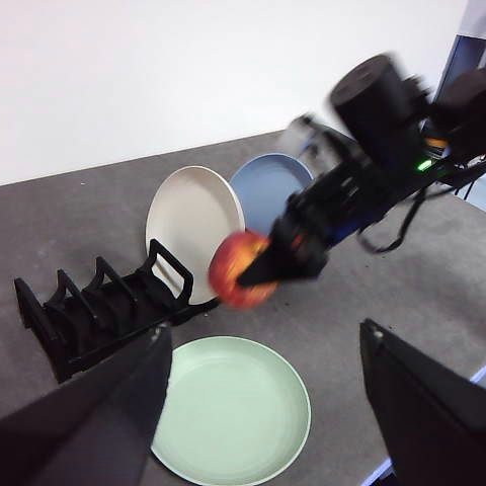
### Say whether the apple is less than 41 cm from the pincer tips. (yes/no)
Yes.

